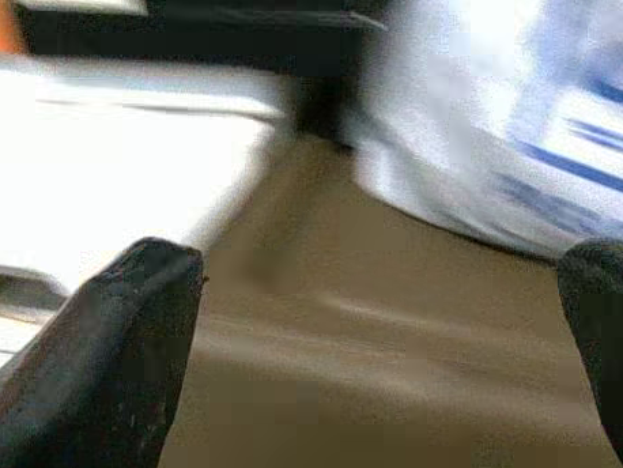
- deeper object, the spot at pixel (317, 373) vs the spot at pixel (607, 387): The spot at pixel (317, 373)
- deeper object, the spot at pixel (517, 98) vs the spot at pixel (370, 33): The spot at pixel (370, 33)
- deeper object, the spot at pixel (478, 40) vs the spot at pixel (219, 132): The spot at pixel (219, 132)
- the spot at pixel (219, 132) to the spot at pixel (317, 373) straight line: 185 millimetres
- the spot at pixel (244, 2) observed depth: 305 millimetres
